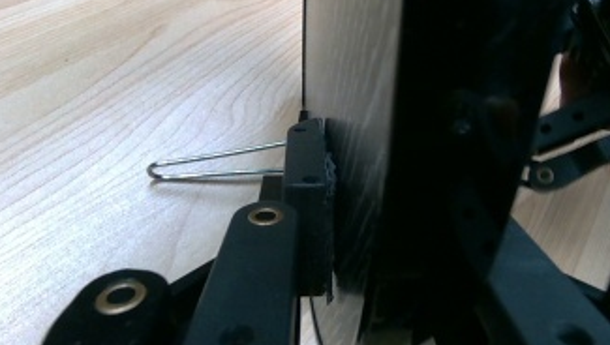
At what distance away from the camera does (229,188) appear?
201 mm

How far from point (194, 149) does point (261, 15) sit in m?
0.12

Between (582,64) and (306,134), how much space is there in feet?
0.37

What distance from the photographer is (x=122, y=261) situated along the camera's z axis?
0.17 metres

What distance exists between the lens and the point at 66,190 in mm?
183

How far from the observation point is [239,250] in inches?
2.74

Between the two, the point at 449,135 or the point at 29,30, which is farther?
the point at 29,30

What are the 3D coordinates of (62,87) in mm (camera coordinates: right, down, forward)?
(-122, -43, 209)

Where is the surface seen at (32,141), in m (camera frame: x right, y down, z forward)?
(-0.125, -0.014, 0.190)

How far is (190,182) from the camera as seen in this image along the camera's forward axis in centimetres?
19.8

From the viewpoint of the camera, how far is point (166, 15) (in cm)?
25.1

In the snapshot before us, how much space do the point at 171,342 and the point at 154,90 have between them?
182 millimetres

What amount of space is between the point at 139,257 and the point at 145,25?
0.469ft

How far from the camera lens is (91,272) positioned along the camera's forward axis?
168mm

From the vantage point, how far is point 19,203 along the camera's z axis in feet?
0.57

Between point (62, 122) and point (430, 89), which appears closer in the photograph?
point (430, 89)

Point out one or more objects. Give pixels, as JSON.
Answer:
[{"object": "thin wire stand", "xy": [211, 175]}]

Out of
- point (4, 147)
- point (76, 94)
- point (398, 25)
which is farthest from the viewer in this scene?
point (76, 94)
